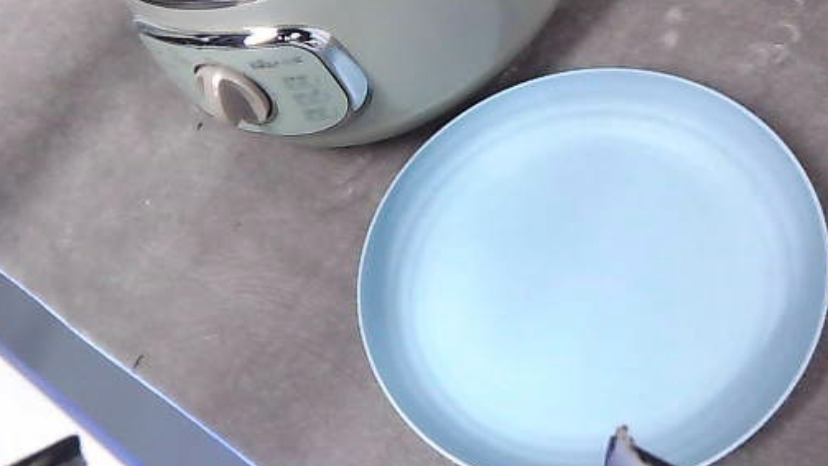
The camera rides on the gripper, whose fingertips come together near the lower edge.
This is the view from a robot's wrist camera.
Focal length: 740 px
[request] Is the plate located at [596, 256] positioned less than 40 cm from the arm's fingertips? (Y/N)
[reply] Y
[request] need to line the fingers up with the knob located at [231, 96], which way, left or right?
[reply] left
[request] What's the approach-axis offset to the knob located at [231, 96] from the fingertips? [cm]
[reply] 24.9
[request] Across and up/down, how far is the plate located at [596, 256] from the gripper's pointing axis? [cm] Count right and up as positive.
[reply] [11.6, -2.8]
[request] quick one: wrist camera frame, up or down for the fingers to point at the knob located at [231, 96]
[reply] up
